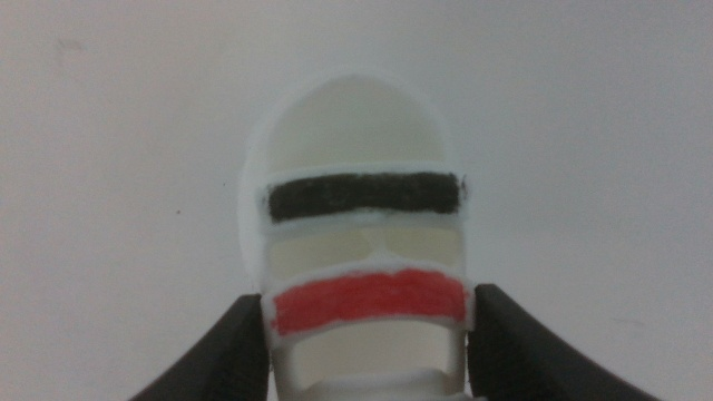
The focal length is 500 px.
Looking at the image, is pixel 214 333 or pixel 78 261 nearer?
pixel 214 333

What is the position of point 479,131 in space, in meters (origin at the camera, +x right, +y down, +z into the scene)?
(0.052, -0.031, 0.223)

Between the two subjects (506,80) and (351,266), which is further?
(506,80)

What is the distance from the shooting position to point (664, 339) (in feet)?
0.77

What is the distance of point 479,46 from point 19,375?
240 millimetres

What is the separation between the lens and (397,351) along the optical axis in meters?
0.10

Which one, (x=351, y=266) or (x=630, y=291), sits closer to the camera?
(x=351, y=266)

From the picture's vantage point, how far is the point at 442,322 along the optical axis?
0.11m

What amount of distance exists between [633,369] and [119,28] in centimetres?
27.0

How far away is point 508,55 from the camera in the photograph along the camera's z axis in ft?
0.72

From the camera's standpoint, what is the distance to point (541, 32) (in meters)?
0.22

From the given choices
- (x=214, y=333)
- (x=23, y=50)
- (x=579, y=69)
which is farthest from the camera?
(x=579, y=69)

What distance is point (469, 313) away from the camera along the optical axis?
0.12 meters

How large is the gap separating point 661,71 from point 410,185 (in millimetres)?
179

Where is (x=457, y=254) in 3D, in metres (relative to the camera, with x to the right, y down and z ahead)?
(0.043, 0.023, 0.225)

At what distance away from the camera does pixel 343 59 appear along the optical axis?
0.21 meters

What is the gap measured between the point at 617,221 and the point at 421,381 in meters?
0.17

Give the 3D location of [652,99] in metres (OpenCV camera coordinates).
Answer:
(0.130, -0.046, 0.227)

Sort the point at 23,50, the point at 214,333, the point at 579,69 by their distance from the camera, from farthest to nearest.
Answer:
the point at 579,69 > the point at 23,50 > the point at 214,333

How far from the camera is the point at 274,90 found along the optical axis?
213 millimetres

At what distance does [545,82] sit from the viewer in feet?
0.73

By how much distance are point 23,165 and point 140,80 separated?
58mm

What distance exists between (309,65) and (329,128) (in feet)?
0.36
